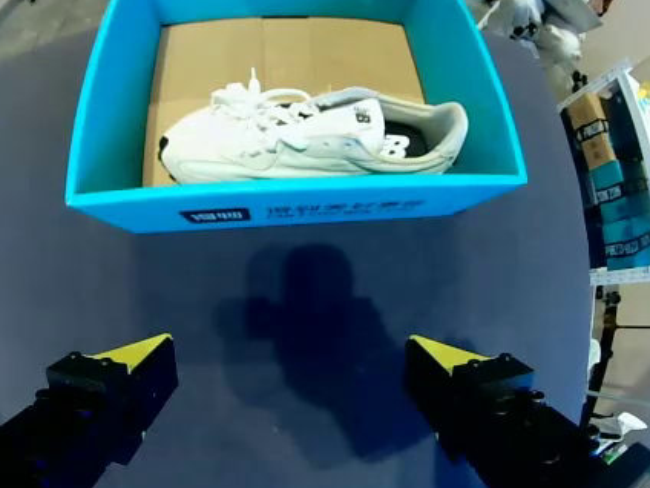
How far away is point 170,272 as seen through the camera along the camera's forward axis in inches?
12.38

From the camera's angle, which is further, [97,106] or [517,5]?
[517,5]

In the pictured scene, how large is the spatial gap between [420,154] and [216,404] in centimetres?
34.5

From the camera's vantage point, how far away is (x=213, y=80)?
13.31 inches

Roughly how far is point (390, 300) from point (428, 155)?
16.3 cm

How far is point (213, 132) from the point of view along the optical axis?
26.3 cm

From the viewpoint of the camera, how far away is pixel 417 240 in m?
0.37

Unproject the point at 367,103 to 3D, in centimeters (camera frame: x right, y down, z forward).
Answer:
(3.8, -11.8, 25.4)

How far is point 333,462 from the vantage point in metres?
0.32

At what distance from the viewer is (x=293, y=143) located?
244 millimetres

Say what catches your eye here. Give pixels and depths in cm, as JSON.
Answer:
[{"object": "dark table", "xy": [285, 461], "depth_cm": 31.2}, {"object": "white shoe", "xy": [301, 135], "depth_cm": 24.5}]

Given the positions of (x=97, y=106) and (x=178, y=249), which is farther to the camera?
(x=178, y=249)

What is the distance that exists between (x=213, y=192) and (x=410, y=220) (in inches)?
9.51

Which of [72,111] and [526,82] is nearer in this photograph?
[72,111]

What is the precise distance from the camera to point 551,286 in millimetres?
399

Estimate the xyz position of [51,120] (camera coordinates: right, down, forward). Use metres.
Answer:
(-0.371, -0.165, 0.299)

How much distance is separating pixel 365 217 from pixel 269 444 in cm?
27.6

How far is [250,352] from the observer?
0.32 metres
